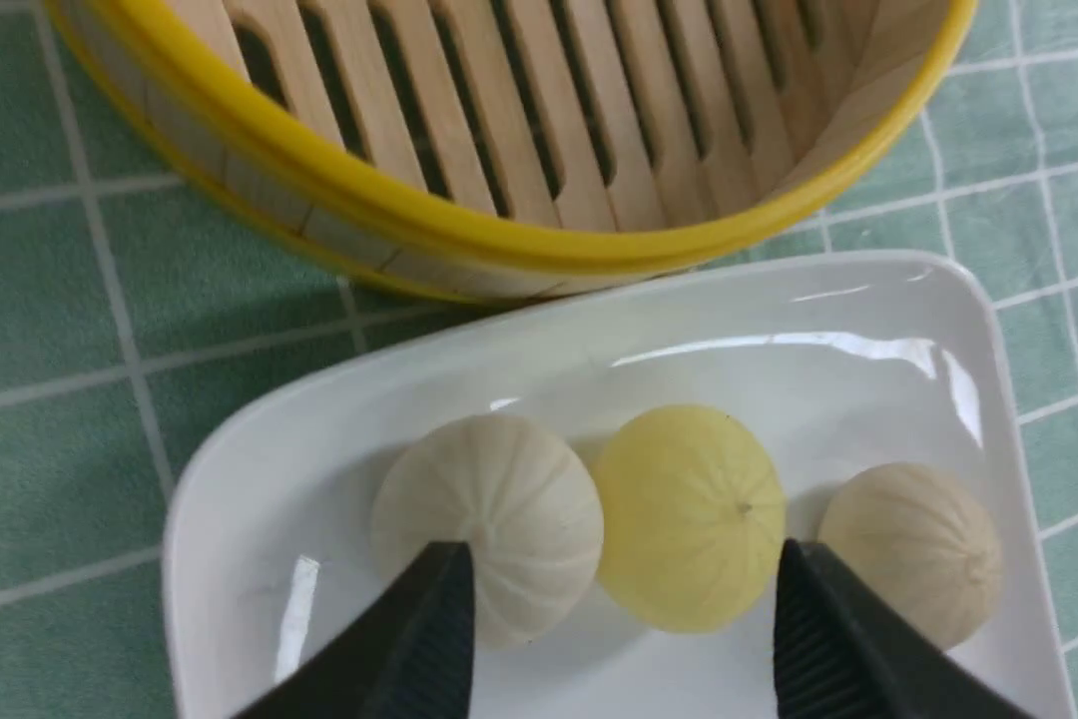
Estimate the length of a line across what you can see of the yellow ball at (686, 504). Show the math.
Real span ≈ 5.3 cm
Edges: (673, 406), (704, 632)
Span in the image = sqrt((704 - 673)^2 + (632 - 406)^2) = 228 px
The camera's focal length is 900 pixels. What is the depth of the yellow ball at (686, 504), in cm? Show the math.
Depth = focal length * real span / span in the image = 900 * 5.3 / 228 = 20.9 cm
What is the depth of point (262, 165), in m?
0.16
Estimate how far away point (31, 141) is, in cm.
19.4
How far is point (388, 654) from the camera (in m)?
0.09
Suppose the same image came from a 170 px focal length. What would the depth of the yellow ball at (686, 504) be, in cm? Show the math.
Depth = focal length * real span / span in the image = 170 * 5.3 / 228 = 4.0 cm
